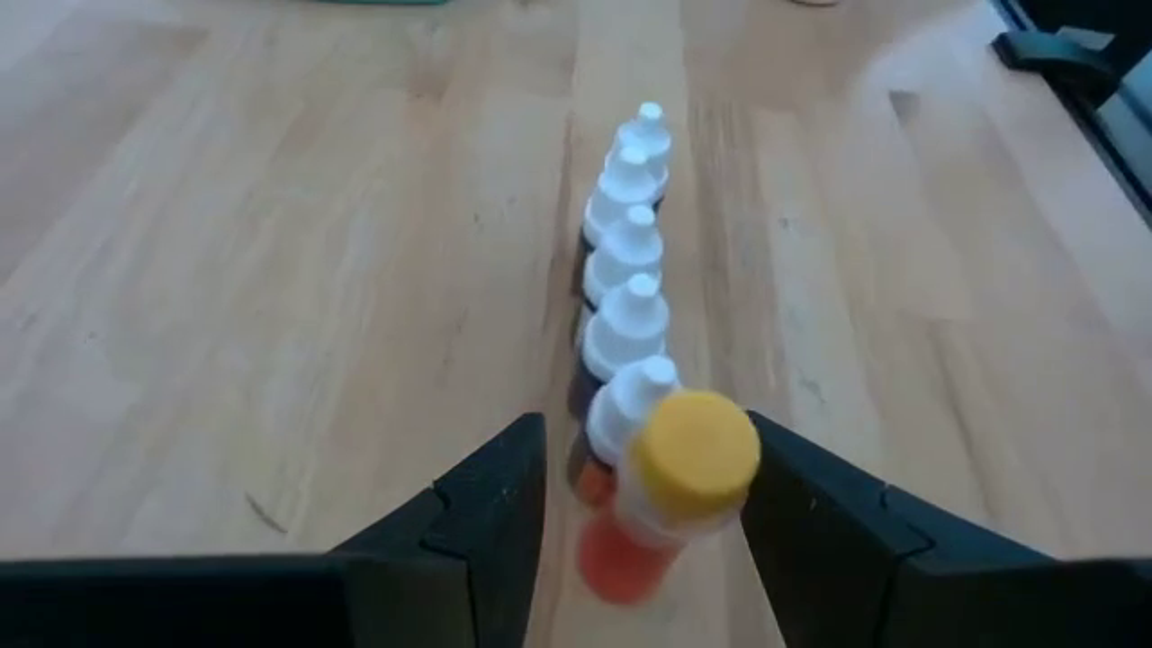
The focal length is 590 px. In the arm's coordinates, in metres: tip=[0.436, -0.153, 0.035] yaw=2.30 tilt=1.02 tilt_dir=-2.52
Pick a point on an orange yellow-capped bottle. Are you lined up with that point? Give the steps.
Orange yellow-capped bottle: pixel (657, 495)
Spot straight below the gripper: (634, 431)
Error right in the image ≈ -0.003 m
Error up in the image ≈ -0.021 m
Image right, in the arm's axes = (cos(yaw), sin(yaw)) = (cos(2.30), sin(2.30)) = (-0.666, 0.746)
Image up, in the arm's axes = (-sin(yaw), cos(yaw)) = (-0.746, -0.666)
Move = error right · image right + error up · image up = -0.003 · (-0.666, 0.746) + (-0.021) · (-0.746, -0.666) = (0.018, 0.012) m
Target = tip + move = (0.436, -0.153) + (0.018, 0.012) = (0.454, -0.141) m
Length of the move = √(0.018² + 0.012²) = 0.022 m
Lined up (within 0.02 m)? 0.022 ≥ 0.02, so no
